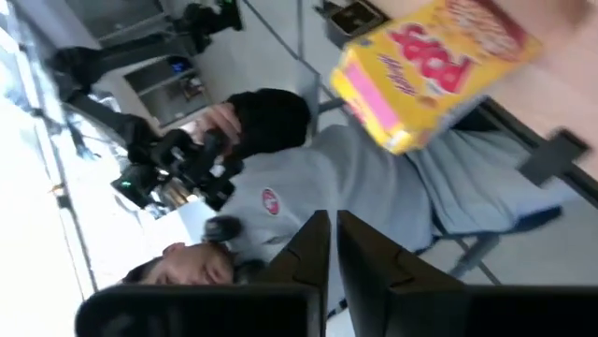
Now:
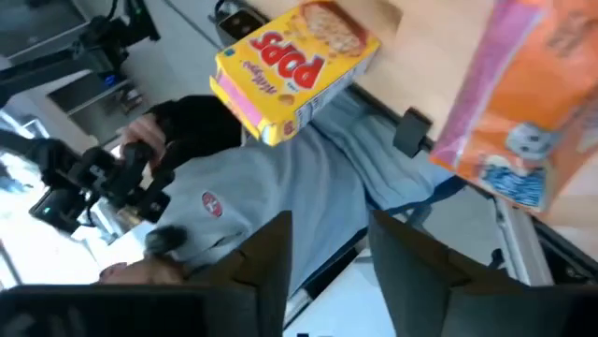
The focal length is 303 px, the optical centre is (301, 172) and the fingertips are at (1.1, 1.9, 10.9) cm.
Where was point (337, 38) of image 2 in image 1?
[490, 38]
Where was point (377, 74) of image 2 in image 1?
[526, 85]
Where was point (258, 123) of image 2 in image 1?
[391, 126]
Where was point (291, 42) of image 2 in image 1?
[435, 37]
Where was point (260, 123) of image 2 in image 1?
[393, 126]
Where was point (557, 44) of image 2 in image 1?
out of view
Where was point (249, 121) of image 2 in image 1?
[380, 123]
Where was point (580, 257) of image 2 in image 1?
out of view
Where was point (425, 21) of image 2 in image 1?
out of view
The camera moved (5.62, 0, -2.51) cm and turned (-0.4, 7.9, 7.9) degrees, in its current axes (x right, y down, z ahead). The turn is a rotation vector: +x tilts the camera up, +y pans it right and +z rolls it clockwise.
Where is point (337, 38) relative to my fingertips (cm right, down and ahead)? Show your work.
Match in image 1: (490, 38)
Lens distortion: small
Corrected for the turn = (490, 38) rotated by (0.4, -7.9, -7.9) degrees = (418, 24)
Parallax in x = 418 − 337 = 81 px
Pixels from centre = 418 − 301 = 117 px
Depth = (focal length × move right − pixels from centre × move ahead) / parallax = (303 × 5.62 − 117 × (-2.51)) / 81 = (1702.86 − (-293.67)) / 81 = 1996.53 / 81 = 24.6 cm
Right of the camera = (x − centre x) × depth / focal length = (337 − 301) × 24.6 / 303 = 2.9 cm
Down from the camera = (y − centre y) × depth / focal length = (38 − 172) × 24.6 / 303 = -10.9 cm
From the fingertips = (right, down, depth) − fingertips = (2.9, -10.9, 24.6) − (1.1, 1.9, 10.9) = (1.8, -12.8, 13.7) cm
Is that point where the fingertips would close? no
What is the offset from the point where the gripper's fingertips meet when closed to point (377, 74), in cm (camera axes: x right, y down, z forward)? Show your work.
Match in image 1: (526, 85)
Lens distortion: small
Corrected for the turn = (526, 85) rotated by (0.4, -7.9, -7.9) degrees = (455, 65)
Parallax in x = 455 − 377 = 78 px
Pixels from centre = 455 − 301 = 154 px
Depth = (focal length × move right − pixels from centre × move ahead) / parallax = (303 × 5.62 − 154 × (-2.51)) / 78 = (1702.86 − (-386.54)) / 78 = 2089.4 / 78 = 26.8 cm
Right of the camera = (x − centre x) × depth / focal length = (377 − 301) × 26.8 / 303 = 6.7 cm
Down from the camera = (y − centre y) × depth / focal length = (74 − 172) × 26.8 / 303 = -8.7 cm
From the fingertips = (right, down, depth) − fingertips = (6.7, -8.7, 26.8) − (1.1, 1.9, 10.9) = (5.6, -10.6, 15.9) cm
Is that point where the fingertips would close? no
